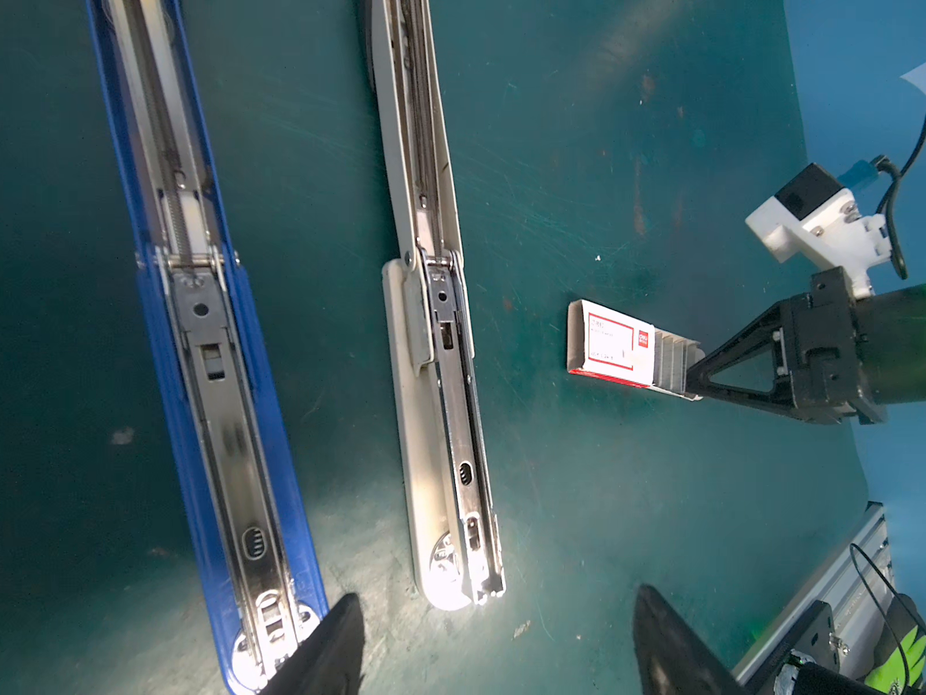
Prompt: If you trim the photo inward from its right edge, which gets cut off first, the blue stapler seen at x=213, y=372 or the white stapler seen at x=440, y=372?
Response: the white stapler

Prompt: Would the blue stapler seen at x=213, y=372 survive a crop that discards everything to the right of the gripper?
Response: yes

